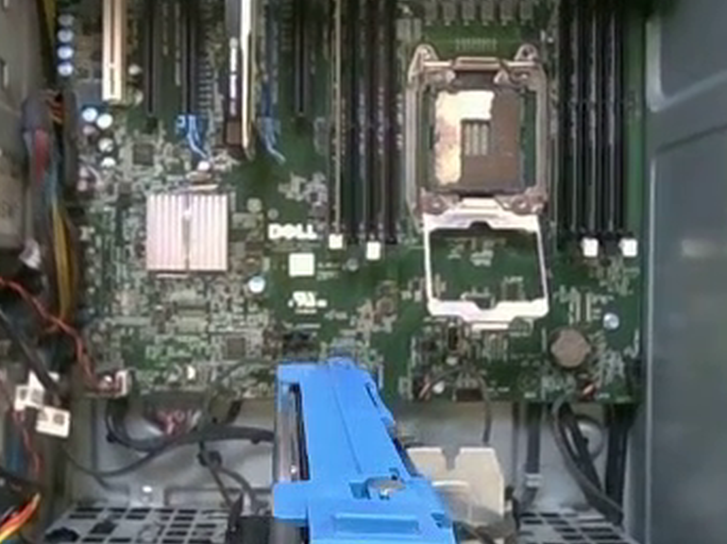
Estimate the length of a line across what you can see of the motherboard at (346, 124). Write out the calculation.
Real span ~ 31.2 cm
Edges: (75, 124), (638, 124)
Apparent span = 638 - 75 = 563 px
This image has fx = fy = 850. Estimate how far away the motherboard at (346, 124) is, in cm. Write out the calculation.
Distance from the camera = focal length * real span / apparent span = 850 * 31.2 / 563 = 47.1 cm
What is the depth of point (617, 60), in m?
0.464
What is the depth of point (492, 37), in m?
0.463
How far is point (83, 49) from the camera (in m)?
0.467
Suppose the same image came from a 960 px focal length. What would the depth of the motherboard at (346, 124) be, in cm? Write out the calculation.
Distance from the camera = focal length * real span / apparent span = 960 * 31.2 / 563 = 53.2 cm
